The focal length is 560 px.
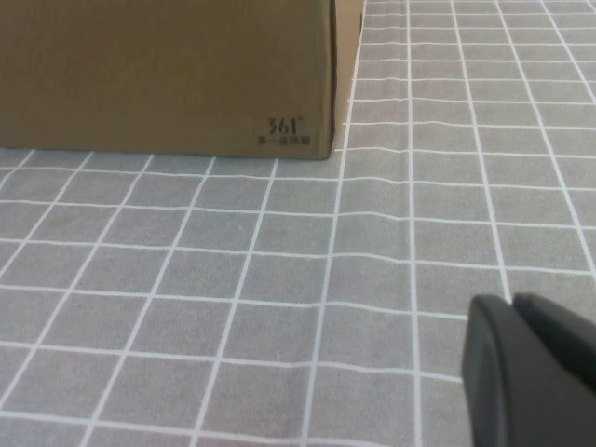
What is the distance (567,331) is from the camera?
0.098 meters

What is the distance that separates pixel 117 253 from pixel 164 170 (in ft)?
0.290

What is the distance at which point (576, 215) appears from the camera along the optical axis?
0.344m

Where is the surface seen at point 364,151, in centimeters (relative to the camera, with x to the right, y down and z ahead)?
(5.5, -5.8, 41.2)

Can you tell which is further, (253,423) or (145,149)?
(145,149)

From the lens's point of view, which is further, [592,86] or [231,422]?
[592,86]

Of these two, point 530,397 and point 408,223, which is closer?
point 530,397

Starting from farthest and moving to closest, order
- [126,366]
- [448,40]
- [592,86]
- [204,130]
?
[448,40] > [592,86] > [204,130] > [126,366]

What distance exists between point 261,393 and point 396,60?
14.61 inches

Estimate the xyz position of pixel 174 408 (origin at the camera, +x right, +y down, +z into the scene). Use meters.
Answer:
(-0.053, 0.081, 0.257)

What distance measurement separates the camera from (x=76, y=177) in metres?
0.407

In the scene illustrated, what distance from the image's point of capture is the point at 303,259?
327 mm

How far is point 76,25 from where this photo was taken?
0.364m

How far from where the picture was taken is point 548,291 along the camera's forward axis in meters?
0.298

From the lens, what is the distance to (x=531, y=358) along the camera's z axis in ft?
0.291

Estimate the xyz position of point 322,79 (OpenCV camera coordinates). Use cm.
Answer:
(2.1, -9.7, 36.1)

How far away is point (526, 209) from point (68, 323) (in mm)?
276

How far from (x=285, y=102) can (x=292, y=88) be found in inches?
0.50

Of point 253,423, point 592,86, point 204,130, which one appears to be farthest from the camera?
point 592,86

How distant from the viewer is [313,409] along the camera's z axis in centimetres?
25.1

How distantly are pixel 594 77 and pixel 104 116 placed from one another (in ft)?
1.320

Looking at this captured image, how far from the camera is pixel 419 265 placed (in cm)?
31.8

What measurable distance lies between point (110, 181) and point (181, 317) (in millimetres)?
149
